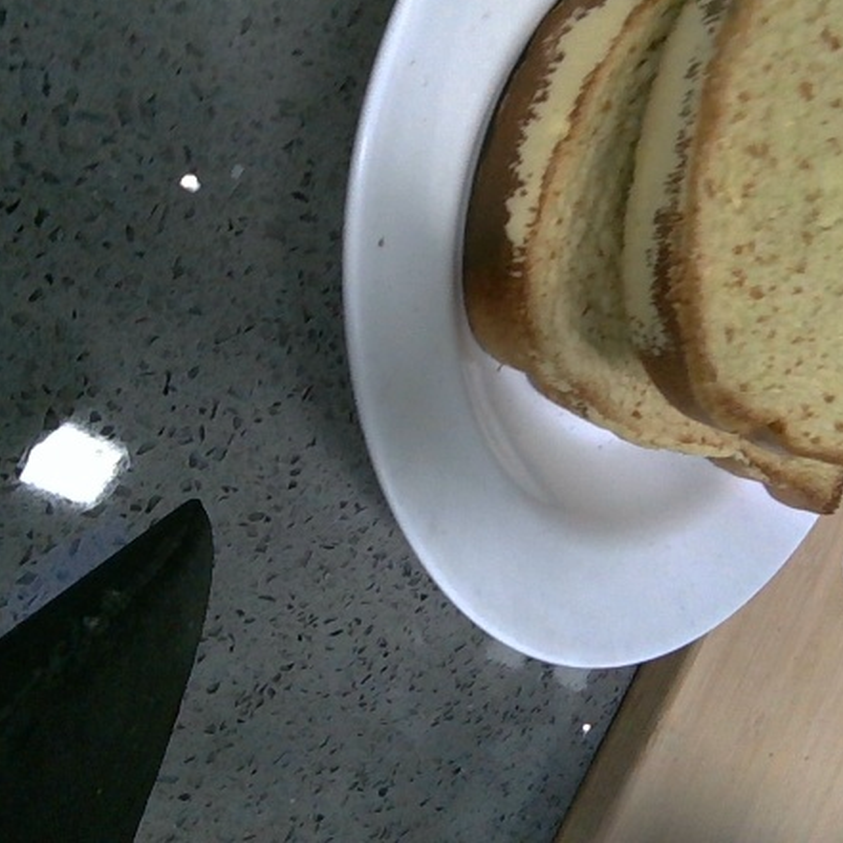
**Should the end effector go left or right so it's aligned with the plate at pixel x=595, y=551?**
Going by the photo, right.

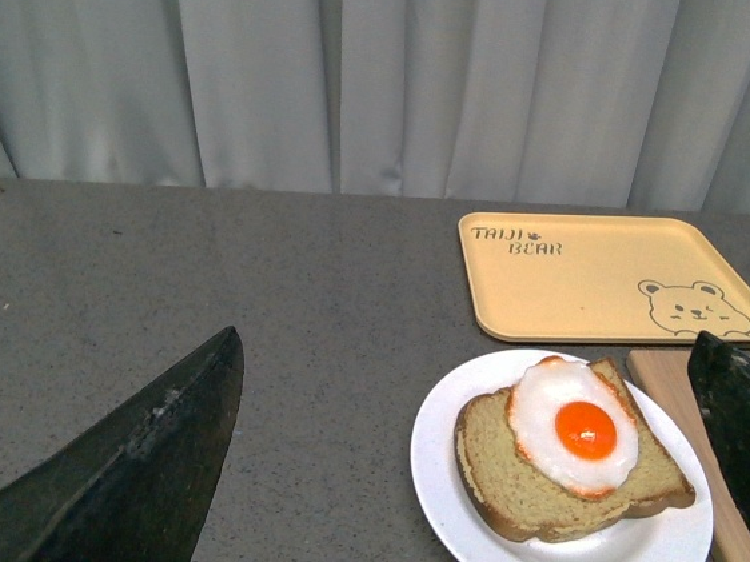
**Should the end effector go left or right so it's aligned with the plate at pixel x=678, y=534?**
Going by the photo, right.

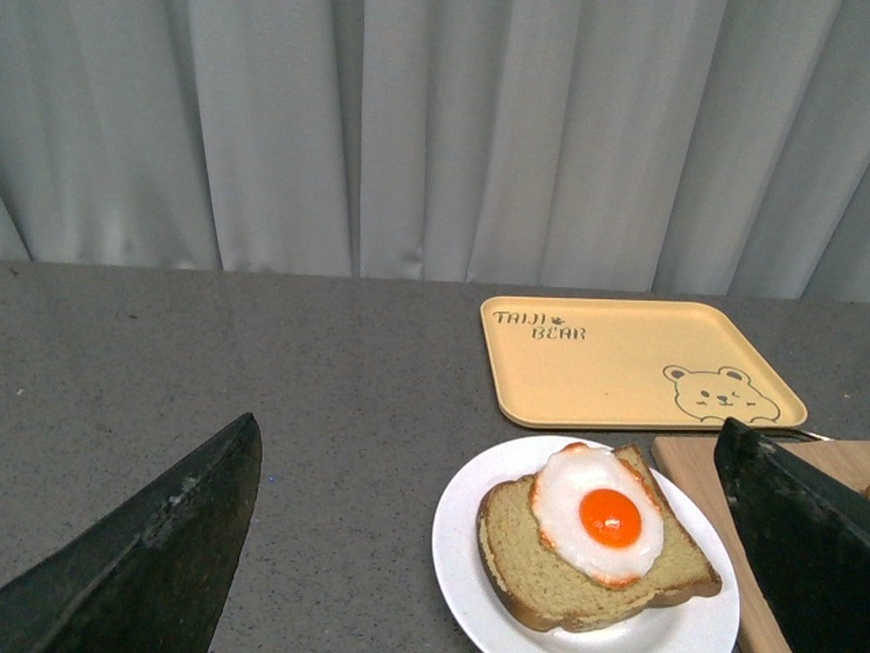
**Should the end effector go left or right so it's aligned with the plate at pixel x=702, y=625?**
Going by the photo, right.

